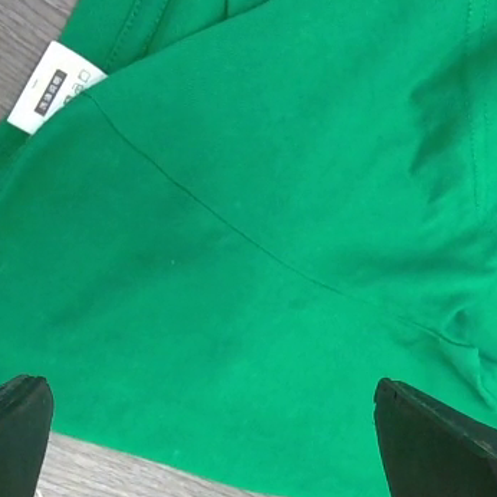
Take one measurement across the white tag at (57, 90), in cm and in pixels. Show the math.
Real size ≈ 3.0 cm
Opposite edges: (31, 133), (79, 56)
Apparent size = sqrt((79 - 31)^2 + (133 - 56)^2) = 91 px
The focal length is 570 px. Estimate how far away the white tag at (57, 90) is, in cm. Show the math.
Depth = focal length * real size / apparent size = 570 * 3.0 / 91 = 18.8 cm
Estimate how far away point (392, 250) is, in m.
0.252
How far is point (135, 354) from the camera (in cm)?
22.2
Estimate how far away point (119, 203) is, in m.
0.200
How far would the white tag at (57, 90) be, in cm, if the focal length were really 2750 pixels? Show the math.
Depth = focal length * real size / apparent size = 2750 * 3.0 / 91 = 90.7 cm
